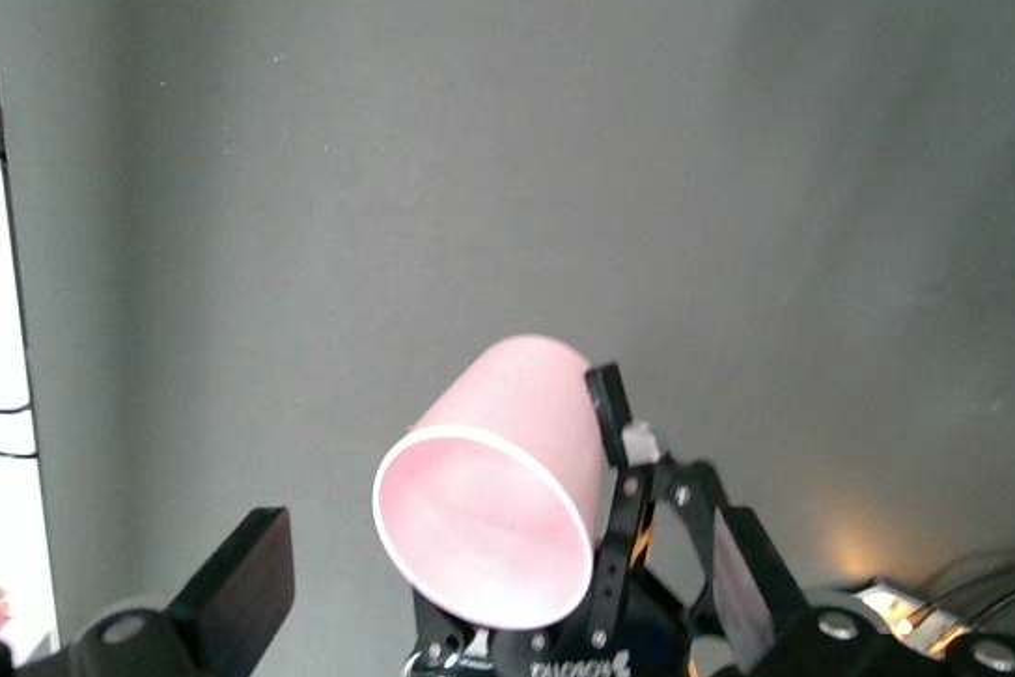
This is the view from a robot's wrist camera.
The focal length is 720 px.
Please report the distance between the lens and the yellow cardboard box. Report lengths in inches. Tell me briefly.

I can't see the yellow cardboard box here.

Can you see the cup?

Yes

